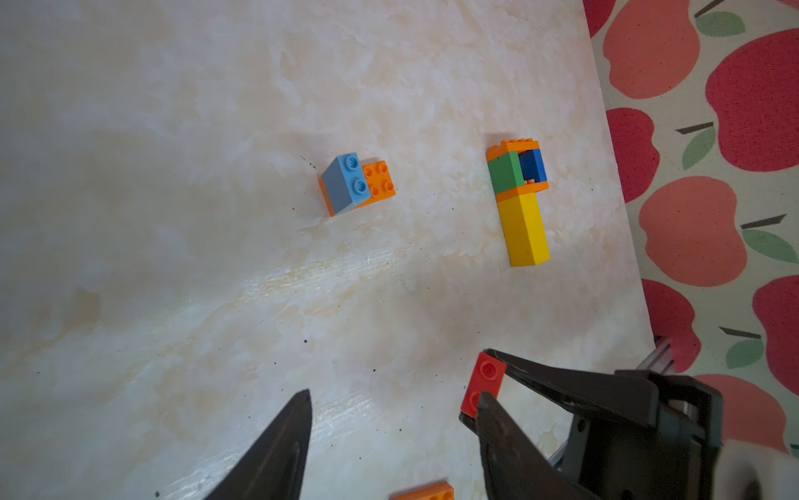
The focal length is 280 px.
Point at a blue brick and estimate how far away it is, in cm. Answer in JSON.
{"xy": [348, 193], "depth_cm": 19.6}
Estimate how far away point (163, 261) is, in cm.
17.6
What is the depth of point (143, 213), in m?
0.174
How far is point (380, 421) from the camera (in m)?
0.235
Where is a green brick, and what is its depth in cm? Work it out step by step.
Position in the image: (503, 167)
Edge pixels: (501, 155), (509, 189)
Size in pixels = √((509 - 501)² + (189 - 155)²) = 35 px
Real size ≈ 3.9 cm
Depth = focal length · real size / size in pixels = 280 · 3.9 / 35 = 31.2 cm
